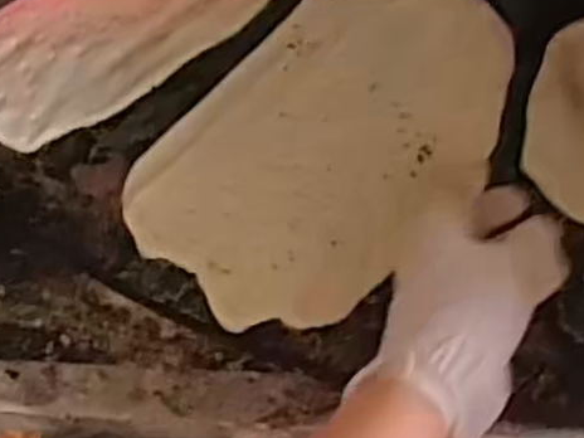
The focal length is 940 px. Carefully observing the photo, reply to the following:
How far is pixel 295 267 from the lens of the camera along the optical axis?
494mm

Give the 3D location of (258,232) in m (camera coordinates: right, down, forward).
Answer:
(-0.018, 0.007, 0.505)

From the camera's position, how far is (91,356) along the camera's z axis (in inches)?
21.72

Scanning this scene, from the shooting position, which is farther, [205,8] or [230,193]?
[205,8]

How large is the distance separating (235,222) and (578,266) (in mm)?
182

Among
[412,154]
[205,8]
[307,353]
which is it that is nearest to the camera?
[307,353]

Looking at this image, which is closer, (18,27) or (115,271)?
(115,271)

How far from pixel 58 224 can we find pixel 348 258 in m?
0.162

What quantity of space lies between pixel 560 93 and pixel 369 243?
0.463ft

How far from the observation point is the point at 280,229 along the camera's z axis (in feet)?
1.657

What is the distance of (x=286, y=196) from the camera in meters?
0.514

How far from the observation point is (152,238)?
1.663 ft

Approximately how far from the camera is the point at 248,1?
572mm

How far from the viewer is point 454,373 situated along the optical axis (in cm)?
34.9

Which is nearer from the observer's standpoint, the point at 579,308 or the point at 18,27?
the point at 579,308

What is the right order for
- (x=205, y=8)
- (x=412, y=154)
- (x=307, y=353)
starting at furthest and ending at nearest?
(x=205, y=8) > (x=412, y=154) > (x=307, y=353)

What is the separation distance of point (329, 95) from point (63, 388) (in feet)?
0.752

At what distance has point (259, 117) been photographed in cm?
53.6

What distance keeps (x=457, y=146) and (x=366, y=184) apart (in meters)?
0.055

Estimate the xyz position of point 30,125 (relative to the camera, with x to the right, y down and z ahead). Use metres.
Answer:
(-0.149, -0.053, 0.538)

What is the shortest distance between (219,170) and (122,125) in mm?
64

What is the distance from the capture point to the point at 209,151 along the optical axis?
0.530 metres

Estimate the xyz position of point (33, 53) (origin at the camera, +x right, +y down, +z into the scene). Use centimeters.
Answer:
(-15.3, -9.8, 55.9)
